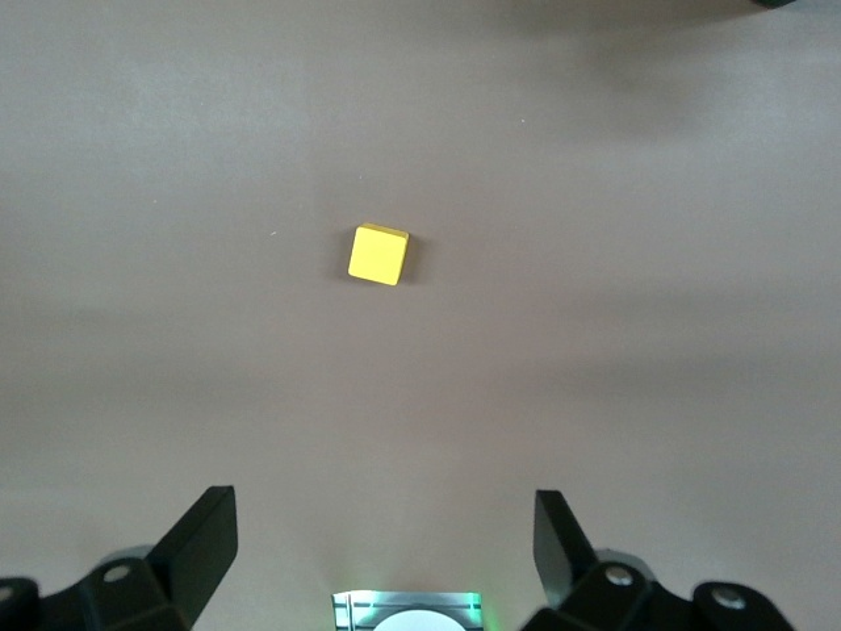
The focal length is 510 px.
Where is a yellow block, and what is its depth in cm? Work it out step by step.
Location: (377, 255)
Endpoints: (371, 281), (384, 227)
Size in the image = √((384 − 371)² + (281 − 227)²) = 56 px
True size ≈ 5.5 cm
Depth = focal length × true size ÷ size in the image = 510 × 5.5 ÷ 56 = 50.1 cm
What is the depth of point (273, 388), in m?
0.600
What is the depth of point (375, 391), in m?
0.598
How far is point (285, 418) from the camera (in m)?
0.611
